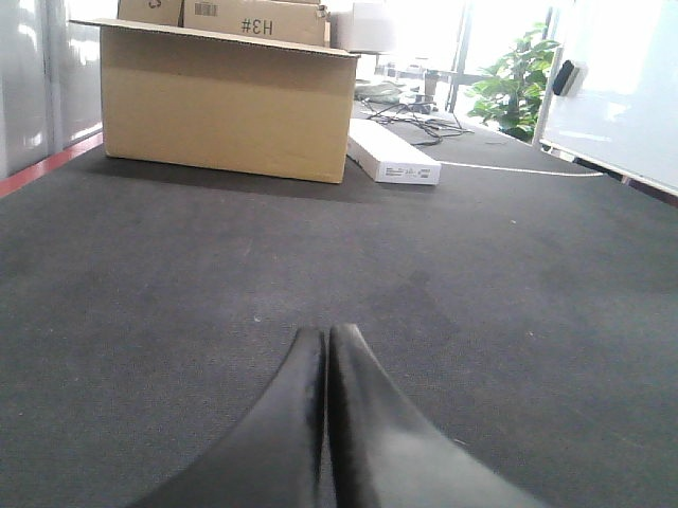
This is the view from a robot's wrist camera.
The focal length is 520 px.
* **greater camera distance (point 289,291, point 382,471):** point 289,291
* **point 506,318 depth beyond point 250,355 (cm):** 12.1
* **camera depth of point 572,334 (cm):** 54.4
